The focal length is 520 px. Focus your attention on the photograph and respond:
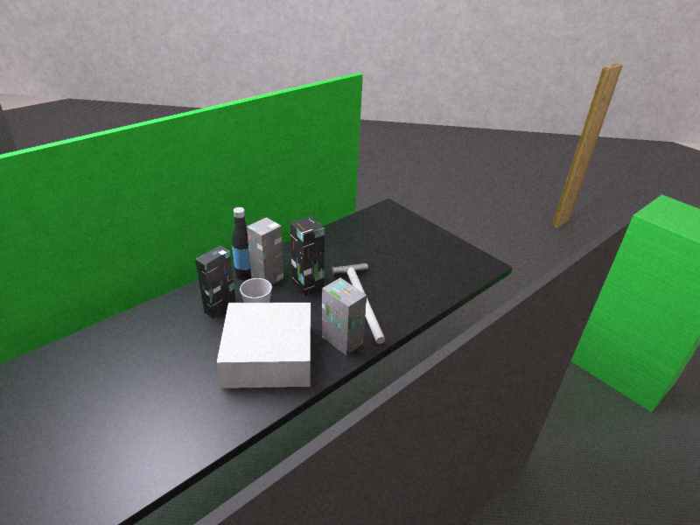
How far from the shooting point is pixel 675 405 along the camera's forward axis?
2.239m

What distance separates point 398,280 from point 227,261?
53.2 centimetres

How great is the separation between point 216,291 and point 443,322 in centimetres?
148.3

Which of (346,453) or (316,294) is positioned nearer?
(346,453)

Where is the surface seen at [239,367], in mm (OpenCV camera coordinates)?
(-258, 245, 1201)

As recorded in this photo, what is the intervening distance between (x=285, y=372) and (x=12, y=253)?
80.0 centimetres

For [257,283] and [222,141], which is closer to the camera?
[257,283]

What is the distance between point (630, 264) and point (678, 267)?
0.557 feet

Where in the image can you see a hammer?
(357, 283)

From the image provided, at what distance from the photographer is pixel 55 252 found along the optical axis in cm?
143.2

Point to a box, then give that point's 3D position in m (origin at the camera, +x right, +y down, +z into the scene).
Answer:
(307,255), at (-0.119, -0.021, 1.444)

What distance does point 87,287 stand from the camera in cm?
154.7

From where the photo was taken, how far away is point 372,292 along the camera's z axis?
155.1cm

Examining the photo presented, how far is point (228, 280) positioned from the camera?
1419mm

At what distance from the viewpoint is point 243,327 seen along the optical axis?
1.280 meters

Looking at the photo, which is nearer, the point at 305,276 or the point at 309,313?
the point at 309,313

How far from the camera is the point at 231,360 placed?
1.193 m

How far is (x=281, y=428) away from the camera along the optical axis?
6.783 ft

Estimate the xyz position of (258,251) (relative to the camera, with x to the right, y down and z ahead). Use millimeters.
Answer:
(-262, -31, 1479)
